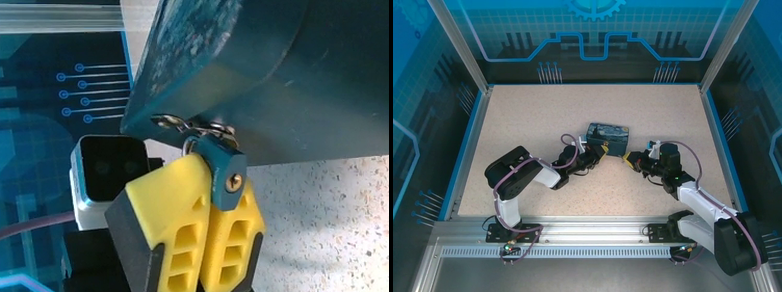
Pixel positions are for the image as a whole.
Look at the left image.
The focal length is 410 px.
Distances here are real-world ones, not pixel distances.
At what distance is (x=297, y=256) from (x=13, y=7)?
0.766 meters

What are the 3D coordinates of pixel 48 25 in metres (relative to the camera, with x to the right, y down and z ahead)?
(-0.291, -0.239, 0.859)

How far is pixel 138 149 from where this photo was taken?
25.7 centimetres

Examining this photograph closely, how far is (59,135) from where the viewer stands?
82.7cm

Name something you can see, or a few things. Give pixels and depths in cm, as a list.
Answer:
- padlock [227, 171]: 15.9 cm
- small metal latch [193, 127]: 18.0 cm
- dark box [342, 40]: 10.3 cm

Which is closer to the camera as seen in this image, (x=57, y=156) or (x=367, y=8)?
(x=367, y=8)

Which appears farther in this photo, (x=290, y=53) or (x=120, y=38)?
(x=120, y=38)

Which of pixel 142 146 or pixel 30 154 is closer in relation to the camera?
pixel 142 146

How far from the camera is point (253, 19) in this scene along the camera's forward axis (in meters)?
0.096

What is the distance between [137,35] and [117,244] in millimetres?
590

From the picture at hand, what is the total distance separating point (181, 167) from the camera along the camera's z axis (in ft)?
0.559

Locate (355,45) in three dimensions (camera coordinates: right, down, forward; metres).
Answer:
(0.041, -0.026, 0.104)

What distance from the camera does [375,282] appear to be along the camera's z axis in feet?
0.710

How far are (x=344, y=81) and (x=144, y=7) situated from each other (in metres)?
0.591

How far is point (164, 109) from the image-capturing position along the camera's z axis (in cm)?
17.2

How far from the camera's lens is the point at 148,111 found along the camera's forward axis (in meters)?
0.185

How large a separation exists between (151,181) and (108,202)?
72 mm

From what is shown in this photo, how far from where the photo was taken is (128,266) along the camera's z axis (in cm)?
17.9
